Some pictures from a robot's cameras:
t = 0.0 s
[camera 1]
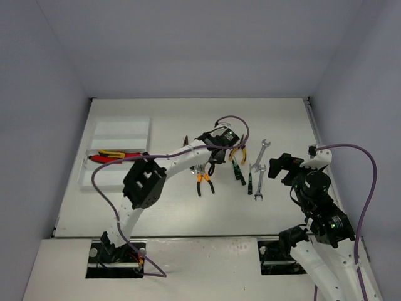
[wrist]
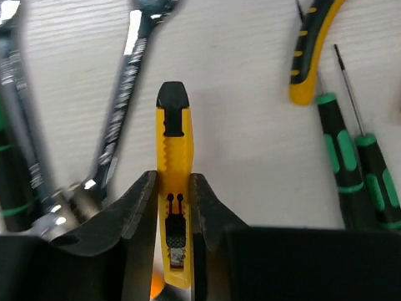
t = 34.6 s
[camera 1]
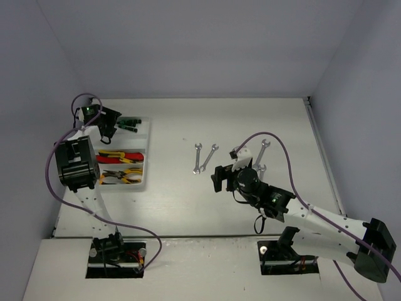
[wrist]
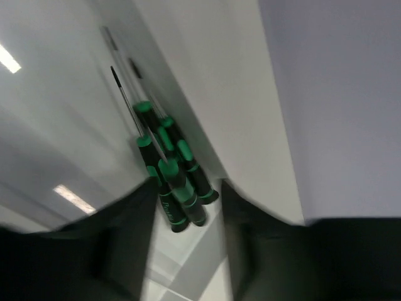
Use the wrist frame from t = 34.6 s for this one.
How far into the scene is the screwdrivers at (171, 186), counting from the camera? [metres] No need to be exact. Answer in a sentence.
In camera coordinates, the screwdrivers at (171, 186) have a depth of 0.17 m.
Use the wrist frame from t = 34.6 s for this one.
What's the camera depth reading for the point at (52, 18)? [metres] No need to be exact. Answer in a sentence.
The image puts the point at (52, 18) at a depth of 0.12 m.
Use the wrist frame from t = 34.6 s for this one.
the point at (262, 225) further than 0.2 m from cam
no
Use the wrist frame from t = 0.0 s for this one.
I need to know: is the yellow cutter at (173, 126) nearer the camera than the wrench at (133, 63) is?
yes
